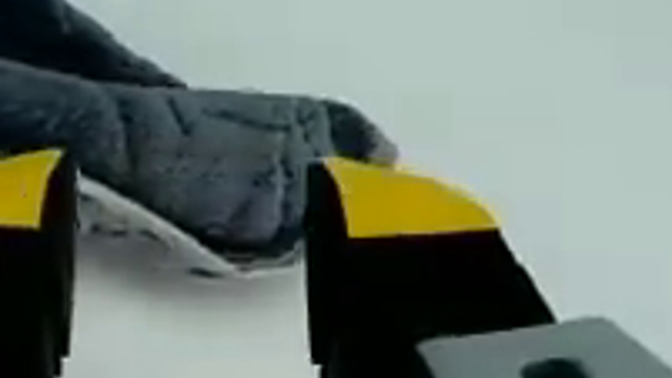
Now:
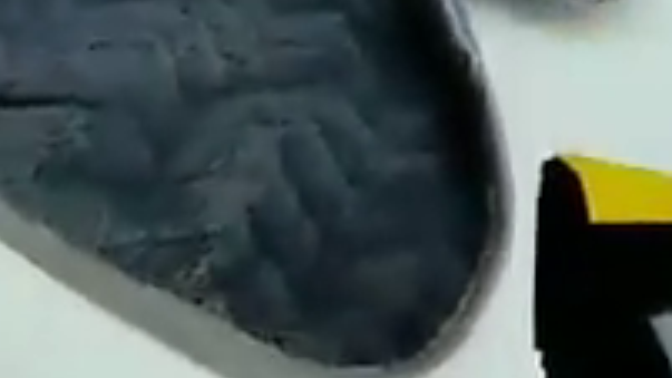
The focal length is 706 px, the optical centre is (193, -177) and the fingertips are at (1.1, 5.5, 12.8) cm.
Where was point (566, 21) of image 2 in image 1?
[207, 299]
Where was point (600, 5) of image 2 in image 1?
[255, 284]
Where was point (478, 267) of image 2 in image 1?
out of view
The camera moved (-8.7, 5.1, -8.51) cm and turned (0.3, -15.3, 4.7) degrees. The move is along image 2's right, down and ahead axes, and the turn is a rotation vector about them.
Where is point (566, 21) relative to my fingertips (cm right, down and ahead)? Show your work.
Same point in image 1: (207, 299)
Lens distortion: too large to triangulate
Depth: about 23.8 cm
Right of the camera: about 14.4 cm
Down from the camera: about 7.7 cm
From the fingertips = (right, down, depth) - fingertips = (14.4, 7.7, 23.8) - (1.1, 5.5, 12.8) = (13.3, 2.2, 11.0) cm
Is that point where the fingertips would close? no
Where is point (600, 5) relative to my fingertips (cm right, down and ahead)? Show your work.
Same point in image 1: (255, 284)
Lens distortion: too large to triangulate
Depth: about 24.9 cm
Right of the camera: about 16.7 cm
Down from the camera: about 7.5 cm
From the fingertips = (right, down, depth) - fingertips = (16.7, 7.5, 24.9) - (1.1, 5.5, 12.8) = (15.6, 2.0, 12.1) cm
Is that point where the fingertips would close? no
